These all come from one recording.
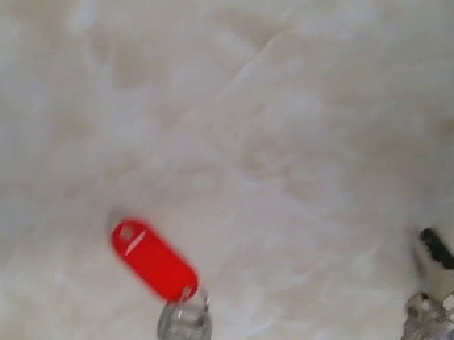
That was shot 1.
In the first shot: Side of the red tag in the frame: left.
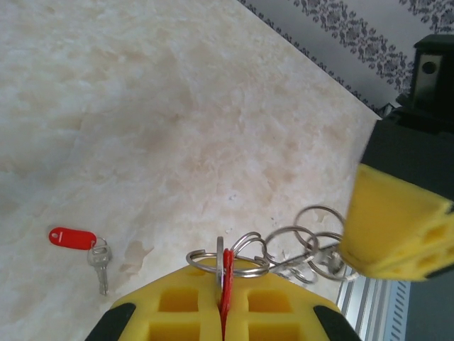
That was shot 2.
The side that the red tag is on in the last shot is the left.
